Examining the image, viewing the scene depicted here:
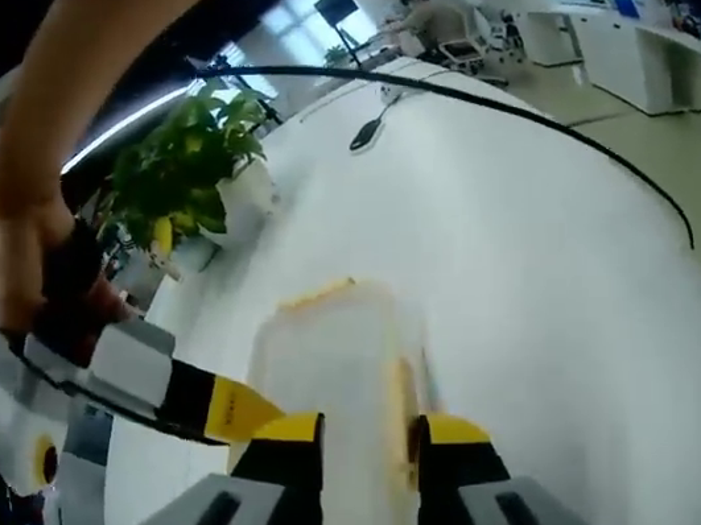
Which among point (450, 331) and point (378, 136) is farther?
point (378, 136)

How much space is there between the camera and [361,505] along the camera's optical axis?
129 millimetres

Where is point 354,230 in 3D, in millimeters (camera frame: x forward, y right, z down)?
(338, 4, -39)

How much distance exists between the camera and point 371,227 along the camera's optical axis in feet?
1.058

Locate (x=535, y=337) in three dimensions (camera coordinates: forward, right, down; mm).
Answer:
(149, 121, 47)

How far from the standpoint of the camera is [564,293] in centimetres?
15.2

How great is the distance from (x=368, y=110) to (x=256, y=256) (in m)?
0.500

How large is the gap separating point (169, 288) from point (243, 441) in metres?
0.846

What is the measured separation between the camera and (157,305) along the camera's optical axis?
75.3 centimetres

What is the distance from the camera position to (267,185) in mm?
466

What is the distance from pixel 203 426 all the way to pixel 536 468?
171mm

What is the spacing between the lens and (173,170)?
36.4 cm

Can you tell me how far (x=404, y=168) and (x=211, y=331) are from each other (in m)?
0.382

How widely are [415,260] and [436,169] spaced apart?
147mm

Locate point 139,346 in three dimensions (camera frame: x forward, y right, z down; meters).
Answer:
(0.082, -0.083, 0.030)

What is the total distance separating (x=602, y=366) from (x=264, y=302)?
362 millimetres

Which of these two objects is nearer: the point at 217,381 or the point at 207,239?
the point at 217,381

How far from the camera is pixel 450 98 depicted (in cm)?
46.7

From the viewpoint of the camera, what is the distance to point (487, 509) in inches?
1.56

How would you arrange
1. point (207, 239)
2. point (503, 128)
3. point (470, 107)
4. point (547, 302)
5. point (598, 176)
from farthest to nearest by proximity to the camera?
point (207, 239) → point (470, 107) → point (503, 128) → point (598, 176) → point (547, 302)

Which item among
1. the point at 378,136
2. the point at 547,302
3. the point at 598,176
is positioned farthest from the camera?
the point at 378,136

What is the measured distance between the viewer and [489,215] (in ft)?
0.770

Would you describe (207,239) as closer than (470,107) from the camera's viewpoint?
No
